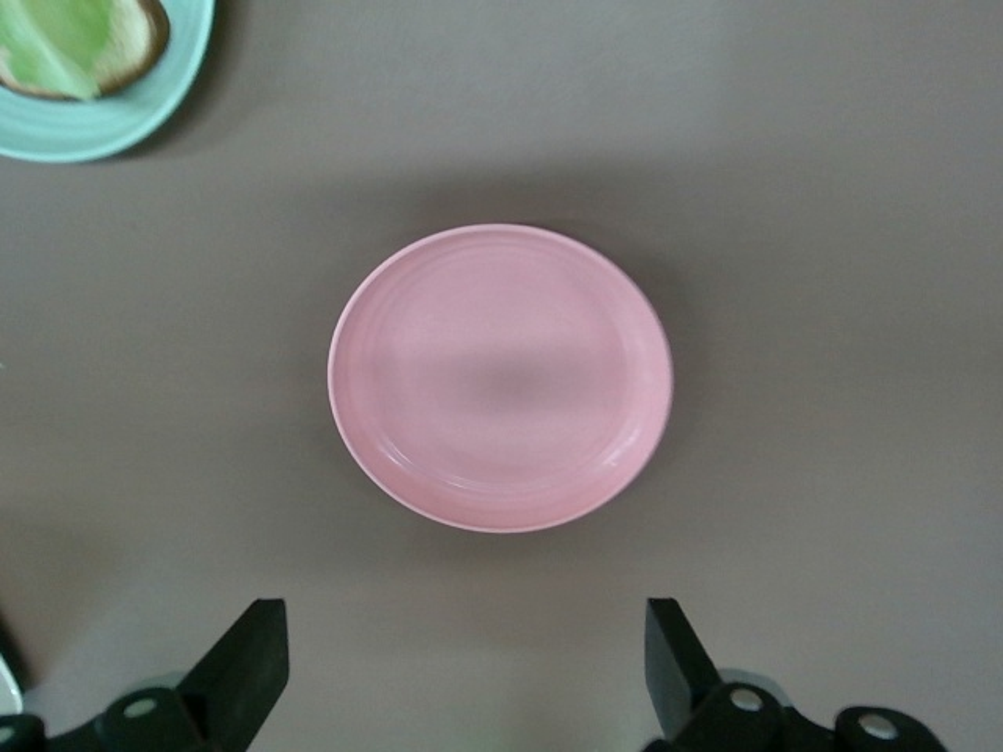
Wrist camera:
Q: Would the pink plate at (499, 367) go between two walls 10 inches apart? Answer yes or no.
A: Yes
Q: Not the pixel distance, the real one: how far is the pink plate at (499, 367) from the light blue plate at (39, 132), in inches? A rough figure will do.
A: 11 inches
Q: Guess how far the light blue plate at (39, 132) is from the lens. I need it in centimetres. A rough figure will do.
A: 31 centimetres
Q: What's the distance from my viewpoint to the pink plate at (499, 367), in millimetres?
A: 371 millimetres
